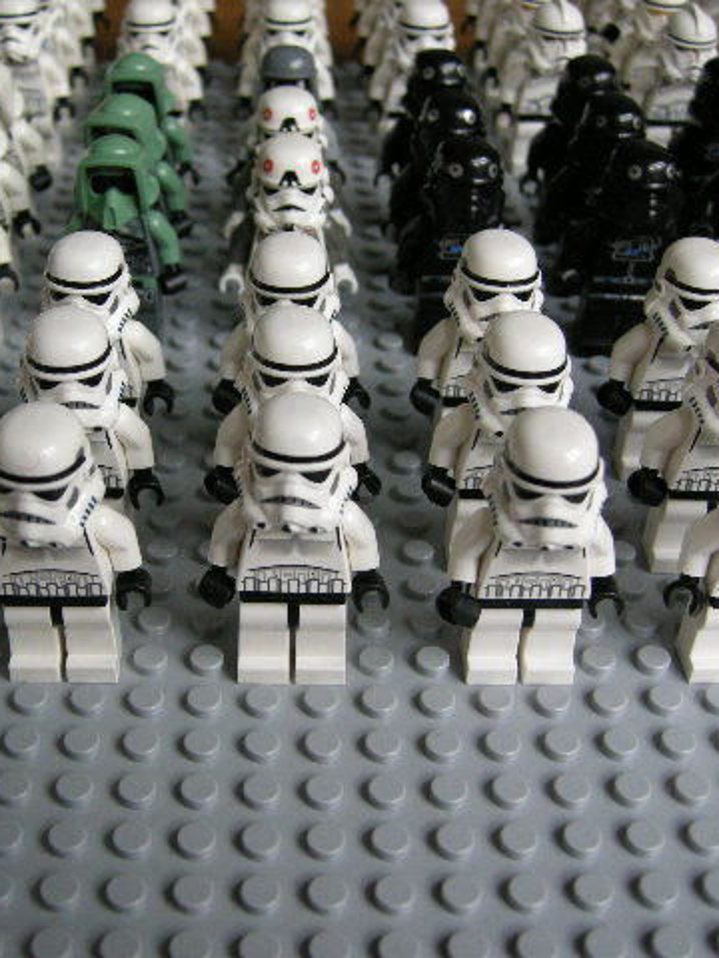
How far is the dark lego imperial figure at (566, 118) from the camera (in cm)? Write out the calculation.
Endpoints: (611, 64), (522, 185)
True span ≈ 3.3 cm
Span in the image = √((611 − 522)² + (185 − 64)²) = 150 px
Focal length ≈ 1330 px
Distance from the camera = focal length × true span ÷ span in the image = 1330 × 3.3 ÷ 150 = 29.3 cm
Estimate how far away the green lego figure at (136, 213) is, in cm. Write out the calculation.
Endpoints: (106, 134), (163, 293)
True span ≈ 3.2 cm
Span in the image = √((163 − 106)² + (293 − 134)²) = 169 px
Distance from the camera = focal length × true span ÷ span in the image = 1330 × 3.2 ÷ 169 = 25.2 cm
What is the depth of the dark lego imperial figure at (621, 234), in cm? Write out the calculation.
Endpoints: (664, 147), (576, 354)
True span ≈ 4.2 cm
Span in the image = √((664 − 576)² + (354 − 147)²) = 225 px
Distance from the camera = focal length × true span ÷ span in the image = 1330 × 4.2 ÷ 225 = 24.8 cm
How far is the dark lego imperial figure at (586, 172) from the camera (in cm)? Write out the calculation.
Endpoints: (634, 101), (534, 235)
True span ≈ 3.4 cm
Span in the image = √((634 − 534)² + (235 − 101)²) = 167 px
Distance from the camera = focal length × true span ÷ span in the image = 1330 × 3.4 ÷ 167 = 27.1 cm
